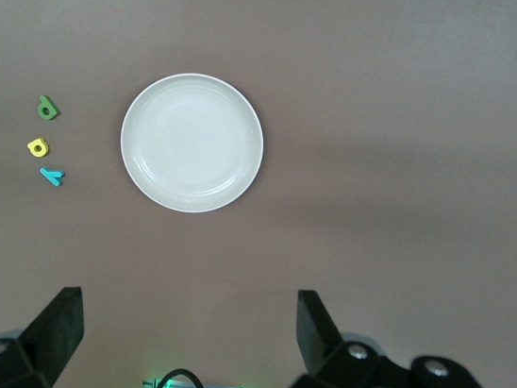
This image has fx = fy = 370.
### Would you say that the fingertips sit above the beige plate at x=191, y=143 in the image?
no

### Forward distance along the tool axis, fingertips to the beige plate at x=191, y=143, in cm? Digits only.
37.3

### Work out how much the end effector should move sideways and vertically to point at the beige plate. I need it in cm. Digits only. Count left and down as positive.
[+2.3, -4.7]

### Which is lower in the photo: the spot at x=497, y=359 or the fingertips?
the spot at x=497, y=359

